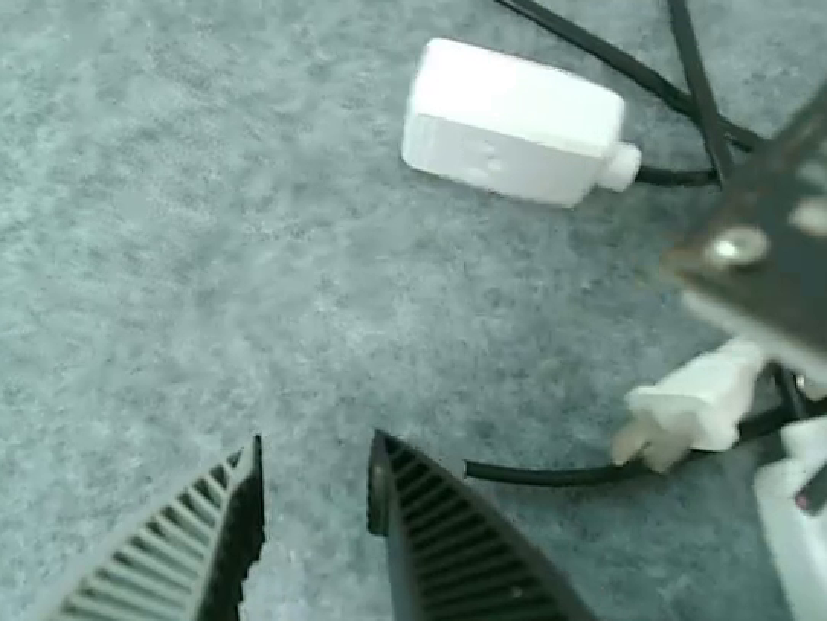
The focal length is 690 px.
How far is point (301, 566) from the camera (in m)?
0.148
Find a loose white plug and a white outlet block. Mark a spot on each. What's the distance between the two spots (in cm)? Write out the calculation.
Loose white plug: pixel (691, 415), depth ≈ 13.8 cm
White outlet block: pixel (513, 121), depth ≈ 14.7 cm
Gap in the image plane ≈ 6.9 cm
Depth gap = 14.7 - 13.8 = 0.9 cm
Distance = √(gap in the image plane² + depth gap²) = √(6.9² + 0.9²) = 7.0 cm
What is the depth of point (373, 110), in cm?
17.3
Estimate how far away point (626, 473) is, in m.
0.147
